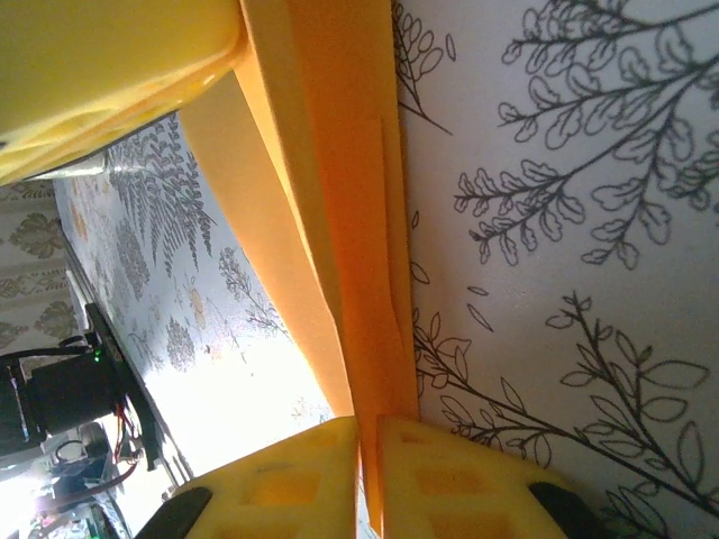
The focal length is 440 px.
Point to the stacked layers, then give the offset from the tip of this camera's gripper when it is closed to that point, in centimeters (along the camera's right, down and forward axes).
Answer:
(343, 248), offset (-0.5, -3.9, -1.6)

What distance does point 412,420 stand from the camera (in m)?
0.087

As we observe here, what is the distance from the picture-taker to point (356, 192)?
74mm

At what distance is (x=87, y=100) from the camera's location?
56 mm

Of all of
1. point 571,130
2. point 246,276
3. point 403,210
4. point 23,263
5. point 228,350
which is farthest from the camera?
point 23,263

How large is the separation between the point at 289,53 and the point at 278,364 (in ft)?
0.314

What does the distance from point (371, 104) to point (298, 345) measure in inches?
2.76

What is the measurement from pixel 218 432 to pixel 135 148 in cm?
14.2

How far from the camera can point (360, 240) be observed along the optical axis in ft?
0.252

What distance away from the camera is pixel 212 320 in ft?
0.578

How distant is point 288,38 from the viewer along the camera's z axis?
0.065 metres

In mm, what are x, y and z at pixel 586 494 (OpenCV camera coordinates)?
(33, 33, 63)

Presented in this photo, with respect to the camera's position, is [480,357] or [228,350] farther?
[228,350]

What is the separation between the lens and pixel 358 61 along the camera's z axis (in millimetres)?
70

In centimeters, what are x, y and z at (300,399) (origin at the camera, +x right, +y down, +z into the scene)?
(-1.9, 3.9, 13.0)

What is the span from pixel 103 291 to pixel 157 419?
14.3 centimetres

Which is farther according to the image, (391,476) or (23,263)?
(23,263)

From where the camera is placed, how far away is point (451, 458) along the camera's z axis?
2.80 inches
